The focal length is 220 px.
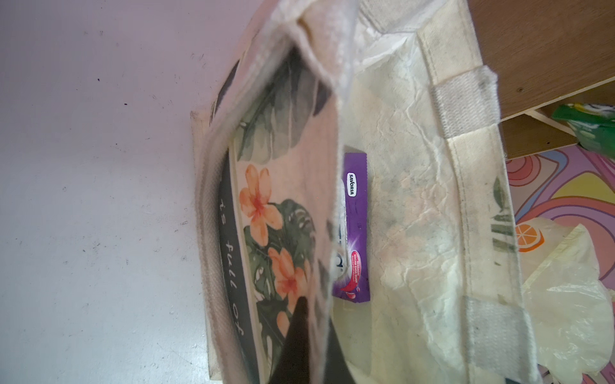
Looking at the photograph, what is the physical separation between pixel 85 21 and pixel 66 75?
2.65 inches

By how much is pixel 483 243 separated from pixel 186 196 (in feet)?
1.019

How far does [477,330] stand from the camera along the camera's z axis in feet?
0.562

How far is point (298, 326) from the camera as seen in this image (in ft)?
0.247

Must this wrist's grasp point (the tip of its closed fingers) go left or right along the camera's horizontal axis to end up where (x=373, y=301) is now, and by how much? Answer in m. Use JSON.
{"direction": "right", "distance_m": 0.068}

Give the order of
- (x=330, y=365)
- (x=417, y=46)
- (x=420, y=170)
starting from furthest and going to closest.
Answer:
(x=420, y=170) → (x=417, y=46) → (x=330, y=365)

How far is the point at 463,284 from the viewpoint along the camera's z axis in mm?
183

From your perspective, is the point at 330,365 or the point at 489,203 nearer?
the point at 330,365

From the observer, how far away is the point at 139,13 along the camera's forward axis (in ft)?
0.901

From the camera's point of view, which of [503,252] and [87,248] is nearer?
[503,252]

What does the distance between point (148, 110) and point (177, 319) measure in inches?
9.20

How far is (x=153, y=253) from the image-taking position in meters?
0.243

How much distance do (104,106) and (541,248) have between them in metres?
0.740

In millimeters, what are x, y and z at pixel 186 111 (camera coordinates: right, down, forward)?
(-161, -94, 281)

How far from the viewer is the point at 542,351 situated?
38.1cm

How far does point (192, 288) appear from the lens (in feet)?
0.834

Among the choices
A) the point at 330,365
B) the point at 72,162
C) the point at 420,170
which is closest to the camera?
the point at 330,365

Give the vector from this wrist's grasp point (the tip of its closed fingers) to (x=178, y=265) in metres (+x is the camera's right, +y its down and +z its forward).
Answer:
(-0.153, 0.033, 0.158)

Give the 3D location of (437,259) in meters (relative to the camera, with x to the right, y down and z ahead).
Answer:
(0.116, 0.060, 0.196)

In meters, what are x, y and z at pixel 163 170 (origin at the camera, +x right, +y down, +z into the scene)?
(-0.177, -0.020, 0.259)

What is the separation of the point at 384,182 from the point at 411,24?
12.9 centimetres

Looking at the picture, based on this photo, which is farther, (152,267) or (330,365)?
(152,267)

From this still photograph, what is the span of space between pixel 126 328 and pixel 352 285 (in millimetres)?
239

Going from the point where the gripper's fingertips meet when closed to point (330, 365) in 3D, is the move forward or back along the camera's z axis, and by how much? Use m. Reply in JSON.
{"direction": "back", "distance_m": 0.034}

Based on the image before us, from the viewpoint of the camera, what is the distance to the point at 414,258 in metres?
0.206

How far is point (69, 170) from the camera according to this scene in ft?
0.730

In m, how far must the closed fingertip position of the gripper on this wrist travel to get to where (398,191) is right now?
0.163
